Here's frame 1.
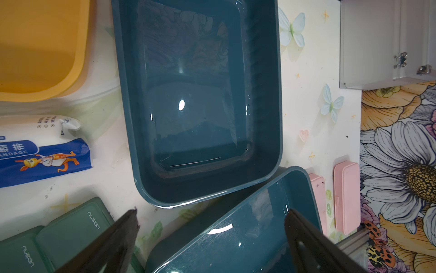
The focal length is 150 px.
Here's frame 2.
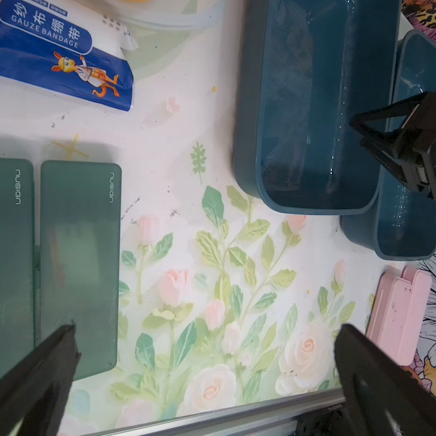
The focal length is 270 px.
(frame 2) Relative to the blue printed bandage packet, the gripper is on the right.
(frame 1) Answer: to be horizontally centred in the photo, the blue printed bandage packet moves right.
